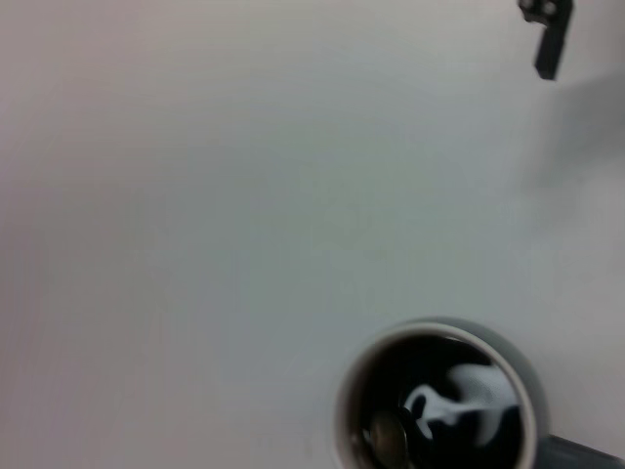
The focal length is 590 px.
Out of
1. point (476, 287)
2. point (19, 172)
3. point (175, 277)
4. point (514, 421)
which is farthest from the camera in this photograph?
point (19, 172)

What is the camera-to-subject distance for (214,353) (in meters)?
0.362

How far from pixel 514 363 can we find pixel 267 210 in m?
0.167

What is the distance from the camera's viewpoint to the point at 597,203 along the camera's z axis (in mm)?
307

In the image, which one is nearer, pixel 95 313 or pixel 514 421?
pixel 514 421

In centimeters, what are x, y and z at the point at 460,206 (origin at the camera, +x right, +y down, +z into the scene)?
(8.6, -1.7, 33.1)

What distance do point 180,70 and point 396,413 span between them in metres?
0.273

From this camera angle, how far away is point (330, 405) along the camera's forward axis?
331mm

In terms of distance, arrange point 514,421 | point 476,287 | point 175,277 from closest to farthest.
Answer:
point 514,421 < point 476,287 < point 175,277

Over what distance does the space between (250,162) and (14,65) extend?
0.768ft

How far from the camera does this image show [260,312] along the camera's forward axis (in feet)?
1.175

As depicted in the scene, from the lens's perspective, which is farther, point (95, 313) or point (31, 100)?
point (31, 100)

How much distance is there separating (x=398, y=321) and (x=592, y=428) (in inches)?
4.13

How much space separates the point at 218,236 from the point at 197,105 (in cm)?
9.6

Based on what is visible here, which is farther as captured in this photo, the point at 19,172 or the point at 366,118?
the point at 19,172

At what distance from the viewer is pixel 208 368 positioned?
0.362m

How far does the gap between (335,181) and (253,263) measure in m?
0.071

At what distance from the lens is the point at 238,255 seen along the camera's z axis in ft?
1.219

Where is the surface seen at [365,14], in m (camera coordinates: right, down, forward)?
(0.038, -0.141, 0.377)

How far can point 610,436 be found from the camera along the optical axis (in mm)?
283

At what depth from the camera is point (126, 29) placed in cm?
44.4

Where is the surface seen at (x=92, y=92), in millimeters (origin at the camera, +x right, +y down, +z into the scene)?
(-157, -107, 443)

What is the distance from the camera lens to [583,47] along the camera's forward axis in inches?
12.86
